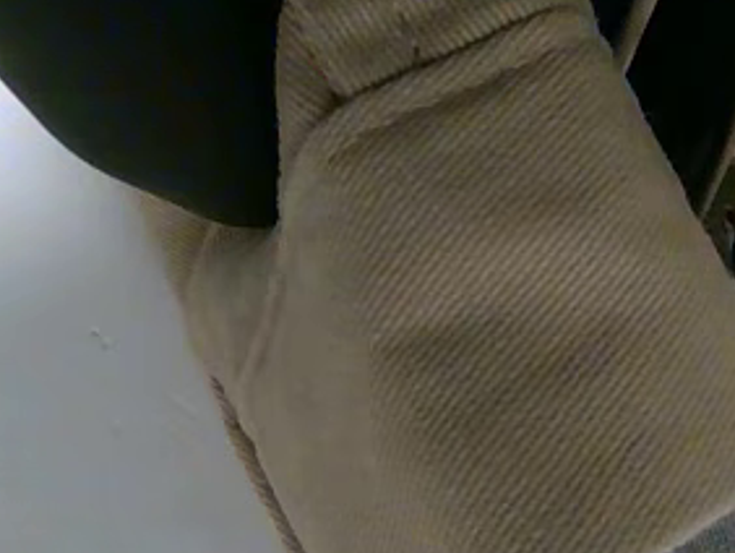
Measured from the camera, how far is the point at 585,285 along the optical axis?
0.268 feet

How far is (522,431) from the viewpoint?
0.271 ft

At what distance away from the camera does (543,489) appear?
0.267ft

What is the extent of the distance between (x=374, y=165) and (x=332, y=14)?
13 millimetres

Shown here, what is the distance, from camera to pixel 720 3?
0.130 metres

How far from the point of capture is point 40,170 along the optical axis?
143 mm

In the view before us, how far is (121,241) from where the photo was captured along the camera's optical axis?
0.470 feet

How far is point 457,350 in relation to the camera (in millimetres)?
85

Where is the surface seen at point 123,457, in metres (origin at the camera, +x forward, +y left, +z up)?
(0.134, 0.030, -0.023)

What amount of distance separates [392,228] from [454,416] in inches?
0.65

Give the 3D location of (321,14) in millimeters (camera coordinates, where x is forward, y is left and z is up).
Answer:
(84, 3, 21)

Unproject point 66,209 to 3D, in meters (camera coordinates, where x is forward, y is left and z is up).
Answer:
(0.143, 0.040, 0.009)

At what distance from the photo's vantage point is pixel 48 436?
0.133m

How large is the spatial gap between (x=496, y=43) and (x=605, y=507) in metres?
0.039

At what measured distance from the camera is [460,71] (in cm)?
8.5
